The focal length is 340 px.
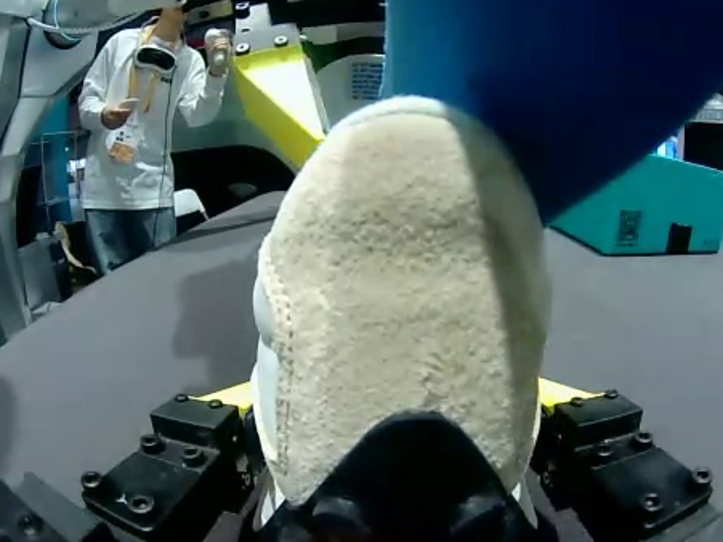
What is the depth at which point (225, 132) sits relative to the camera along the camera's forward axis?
2.443m

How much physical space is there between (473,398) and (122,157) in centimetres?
116.2

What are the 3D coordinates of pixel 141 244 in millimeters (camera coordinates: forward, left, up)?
(975, 747, 81)

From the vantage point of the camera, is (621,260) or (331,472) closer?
(331,472)

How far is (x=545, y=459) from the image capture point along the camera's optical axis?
2.80 inches

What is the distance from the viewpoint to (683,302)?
0.705 ft

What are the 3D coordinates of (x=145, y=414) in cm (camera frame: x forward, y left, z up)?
(14.0, 11.4, -7.5)

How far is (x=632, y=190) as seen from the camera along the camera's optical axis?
12.46 inches

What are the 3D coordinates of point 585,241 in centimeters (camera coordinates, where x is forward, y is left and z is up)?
(39.6, -31.0, 3.9)

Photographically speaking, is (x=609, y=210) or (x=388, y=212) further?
(x=609, y=210)

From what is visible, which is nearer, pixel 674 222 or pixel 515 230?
pixel 515 230

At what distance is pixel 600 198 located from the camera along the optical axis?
1.164 feet

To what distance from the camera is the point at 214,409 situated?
77 millimetres

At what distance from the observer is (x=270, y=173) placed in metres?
2.548

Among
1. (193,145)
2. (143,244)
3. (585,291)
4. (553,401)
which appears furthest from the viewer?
(193,145)

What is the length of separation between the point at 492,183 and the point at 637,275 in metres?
0.365

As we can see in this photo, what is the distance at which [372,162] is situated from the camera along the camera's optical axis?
57 millimetres

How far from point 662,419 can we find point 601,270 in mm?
245

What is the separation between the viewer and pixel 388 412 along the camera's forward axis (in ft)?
0.176

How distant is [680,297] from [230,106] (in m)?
2.908

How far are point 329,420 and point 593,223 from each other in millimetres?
457

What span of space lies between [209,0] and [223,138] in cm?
276.2

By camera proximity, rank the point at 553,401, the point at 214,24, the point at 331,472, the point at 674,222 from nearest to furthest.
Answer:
the point at 331,472, the point at 553,401, the point at 214,24, the point at 674,222
